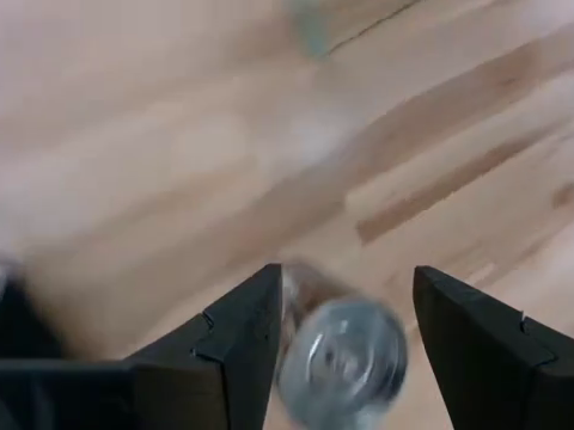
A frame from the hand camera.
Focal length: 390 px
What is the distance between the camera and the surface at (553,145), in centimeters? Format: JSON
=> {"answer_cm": 36.4}
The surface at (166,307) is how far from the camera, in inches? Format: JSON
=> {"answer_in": 10.0}
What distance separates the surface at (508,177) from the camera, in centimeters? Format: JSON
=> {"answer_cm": 34.7}
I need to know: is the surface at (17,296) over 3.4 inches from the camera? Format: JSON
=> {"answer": true}
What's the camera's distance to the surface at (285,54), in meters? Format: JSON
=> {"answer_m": 0.264}
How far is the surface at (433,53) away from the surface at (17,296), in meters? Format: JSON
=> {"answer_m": 0.329}
